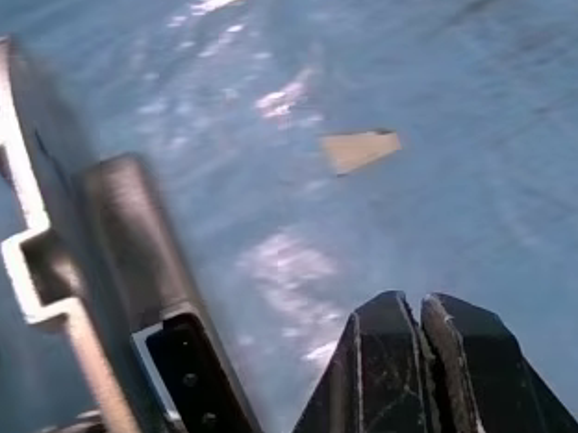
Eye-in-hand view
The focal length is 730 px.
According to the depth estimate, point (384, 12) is 30 cm from the camera.
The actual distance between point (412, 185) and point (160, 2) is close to 25 cm.
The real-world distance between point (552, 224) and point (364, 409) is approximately 13 cm.
